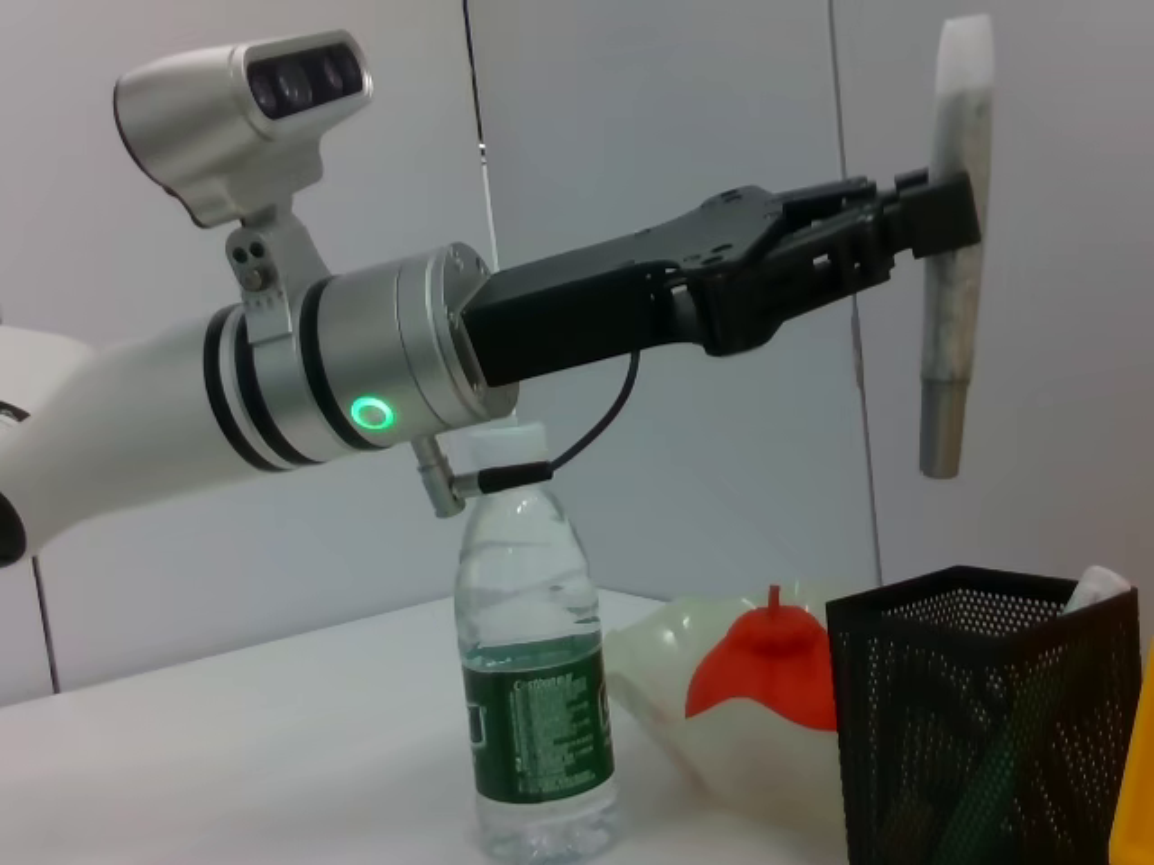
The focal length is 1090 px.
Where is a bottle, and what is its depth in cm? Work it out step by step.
Location: (532, 669)
Edge pixels: (466, 683), (600, 668)
Size in the image = √((600 - 466)² + (683 - 668)²) = 135 px
Physical size ≈ 5.5 cm
Distance from the camera = focal length × physical size / size in the image = 1090 × 5.5 / 135 = 44.4 cm
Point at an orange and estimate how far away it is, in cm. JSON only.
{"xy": [781, 662], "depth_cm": 49.6}
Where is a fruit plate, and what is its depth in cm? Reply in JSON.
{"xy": [677, 676], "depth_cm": 56.7}
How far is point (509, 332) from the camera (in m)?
0.346
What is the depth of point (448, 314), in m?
0.345
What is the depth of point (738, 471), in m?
0.763
